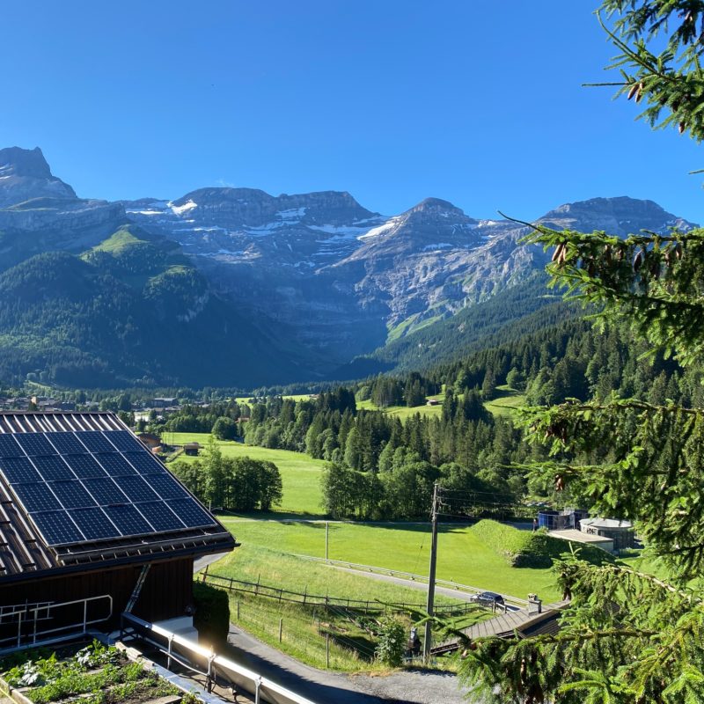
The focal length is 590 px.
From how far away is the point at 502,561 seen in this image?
68812 millimetres

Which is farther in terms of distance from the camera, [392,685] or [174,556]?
[392,685]

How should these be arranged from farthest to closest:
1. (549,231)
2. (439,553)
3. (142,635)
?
(439,553)
(142,635)
(549,231)

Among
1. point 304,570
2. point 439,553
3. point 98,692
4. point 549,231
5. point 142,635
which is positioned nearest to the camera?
point 549,231

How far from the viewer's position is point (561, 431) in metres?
8.95

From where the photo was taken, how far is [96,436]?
23672 millimetres

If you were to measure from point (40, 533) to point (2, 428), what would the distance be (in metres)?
7.46

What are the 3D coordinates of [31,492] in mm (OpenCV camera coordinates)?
(-10222, 4473, 18766)

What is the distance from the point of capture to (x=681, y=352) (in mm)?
9453

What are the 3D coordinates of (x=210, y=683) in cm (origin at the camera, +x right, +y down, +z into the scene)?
(-322, 756, 1345)

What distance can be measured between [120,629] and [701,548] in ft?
51.5

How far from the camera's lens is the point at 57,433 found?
2294 cm

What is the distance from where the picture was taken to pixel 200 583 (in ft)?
83.4

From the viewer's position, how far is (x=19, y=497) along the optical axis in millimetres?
18297

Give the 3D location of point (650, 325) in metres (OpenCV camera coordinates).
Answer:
(4.38, -0.39, 8.63)

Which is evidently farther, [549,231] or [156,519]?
[156,519]

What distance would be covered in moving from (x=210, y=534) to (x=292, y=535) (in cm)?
5578

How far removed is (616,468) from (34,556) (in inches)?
613

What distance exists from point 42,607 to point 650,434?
15471 mm

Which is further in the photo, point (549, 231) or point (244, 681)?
point (244, 681)

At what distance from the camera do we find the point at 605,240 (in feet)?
27.4

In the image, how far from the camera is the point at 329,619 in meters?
40.6

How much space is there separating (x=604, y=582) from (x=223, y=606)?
1767cm
